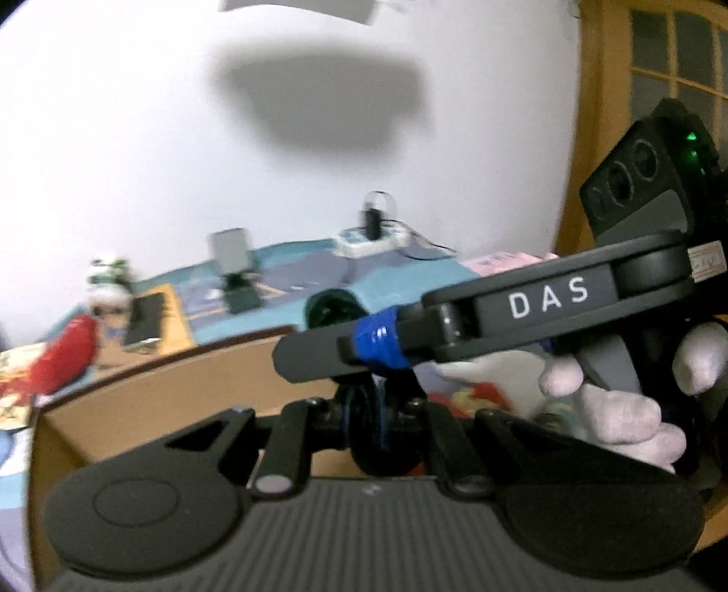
camera depth of pixel column 169, row 135:
47.2 centimeters.
pixel column 307, row 96 camera distance:
57.9 centimeters.
pixel column 627, row 470 or pixel column 125, row 352 farther away:
Pixel column 125, row 352.
pixel column 618, row 222 distance from lens:
13.2 centimeters.
pixel column 569, row 68 depth value:
92.8 centimeters.
pixel column 459, row 110 distance to camera:
78.4 centimeters.
